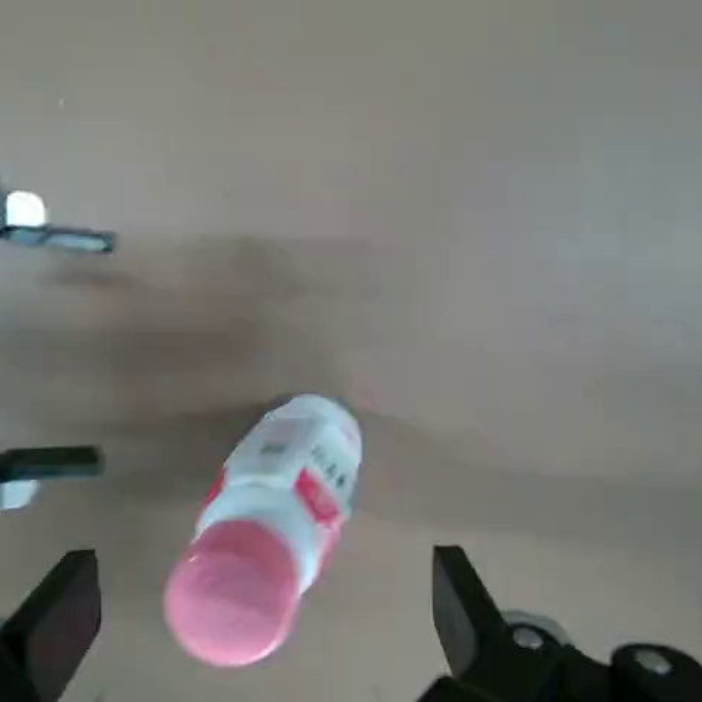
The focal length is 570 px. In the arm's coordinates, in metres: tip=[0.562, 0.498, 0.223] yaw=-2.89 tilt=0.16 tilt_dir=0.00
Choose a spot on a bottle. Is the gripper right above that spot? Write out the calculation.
Bottle: at (278, 505)
Where the gripper would land: (302, 489)
Error right in the image ≈ -0.006 m
Error up in the image ≈ -0.002 m
Image right, in the arm's axes = (cos(yaw), sin(yaw)) = (cos(-2.89), sin(-2.89)) = (-0.969, -0.249)
Image up, in the arm's axes = (-sin(yaw), cos(yaw)) = (0.249, -0.969)
Move = error right · image right + error up · image up = -0.006 · (-0.969, -0.249) + (-0.002) · (0.249, -0.969) = (0.005, 0.003) m
New position = tip + move = (0.562, 0.498) + (0.005, 0.003) = (0.567, 0.501) m
Distance to move = √(0.005² + 0.003²) = 0.006 m
Lined up (within 0.02 m)? 0.006 < 0.02, so yes
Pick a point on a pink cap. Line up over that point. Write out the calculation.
Pink cap: at (233, 588)
Where the gripper would land: (302, 489)
Error right in the image ≈ -0.013 m
Error up in the image ≈ -0.016 m
Image right, in the arm's axes = (cos(yaw), sin(yaw)) = (cos(-2.89), sin(-2.89)) = (-0.969, -0.249)
Image up, in the arm's axes = (-sin(yaw), cos(yaw)) = (0.249, -0.969)
Move = error right · image right + error up · image up = -0.013 · (-0.969, -0.249) + (-0.016) · (0.249, -0.969) = (0.009, 0.019) m
New position = tip + move = (0.562, 0.498) + (0.009, 0.019) = (0.571, 0.517) m
Distance to move = √(0.009² + 0.019²) = 0.021 m
Lined up before moving (within 0.02 m)? 0.021 ≥ 0.02, so no
